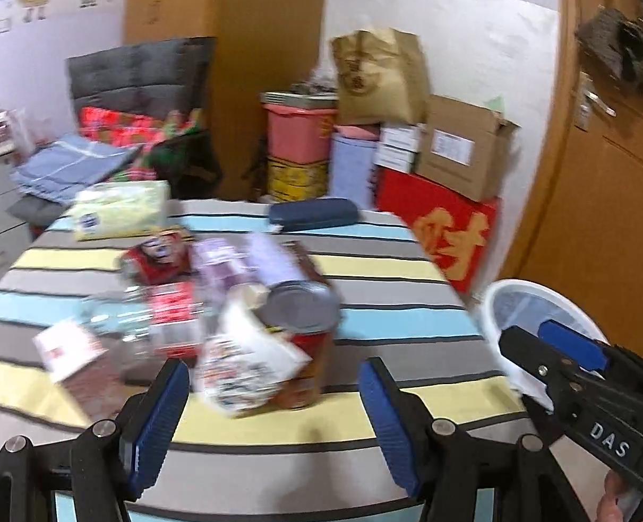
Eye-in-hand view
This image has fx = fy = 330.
The surface at (x=342, y=325) appears at a camera distance of 30.2 cm.
The surface at (x=481, y=68) sits 82.4 cm from the camera.
The surface at (x=376, y=13) is more remote from the camera than the surface at (x=118, y=64) by 31.0 cm.
Along the camera's viewing axis, the surface at (x=318, y=102) is 98.4 cm out.
The distance between the lens and the surface at (x=80, y=47) is 93.1 cm.
The distance from the camera to the surface at (x=328, y=232) is 46.4 cm.
Between the surface at (x=318, y=102) and the surface at (x=342, y=325), the distance is 89.6 cm.
The surface at (x=481, y=68) and the surface at (x=328, y=232) sit about 85.8 cm from each other.
